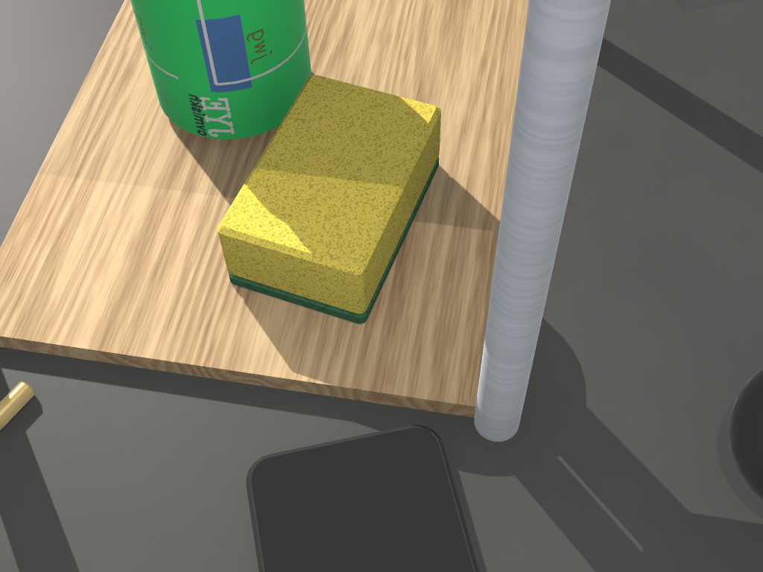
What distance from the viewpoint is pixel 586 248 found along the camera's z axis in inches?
15.87

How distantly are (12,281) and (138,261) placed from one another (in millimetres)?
50

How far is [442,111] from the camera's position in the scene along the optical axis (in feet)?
1.437

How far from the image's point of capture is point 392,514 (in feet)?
1.082

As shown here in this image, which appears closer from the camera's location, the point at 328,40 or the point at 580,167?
the point at 580,167

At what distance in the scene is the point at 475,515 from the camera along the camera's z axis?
1.108 feet

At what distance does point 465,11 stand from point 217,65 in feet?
0.481

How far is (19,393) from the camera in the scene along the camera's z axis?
1.182 ft

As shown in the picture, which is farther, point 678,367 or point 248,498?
point 678,367

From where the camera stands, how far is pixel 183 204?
409 mm

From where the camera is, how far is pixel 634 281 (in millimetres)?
393

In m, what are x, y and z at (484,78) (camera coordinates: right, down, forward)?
(0.048, -0.096, 0.450)

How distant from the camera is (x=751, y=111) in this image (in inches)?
17.59

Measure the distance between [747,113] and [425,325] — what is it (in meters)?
0.193

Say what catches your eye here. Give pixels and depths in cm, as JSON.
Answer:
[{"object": "sponge", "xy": [332, 198], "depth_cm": 36.4}]

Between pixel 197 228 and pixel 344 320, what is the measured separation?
0.077 m

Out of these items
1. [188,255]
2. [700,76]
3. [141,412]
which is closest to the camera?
[141,412]

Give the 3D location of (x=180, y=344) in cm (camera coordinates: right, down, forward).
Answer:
(-7.6, 2.2, 37.0)
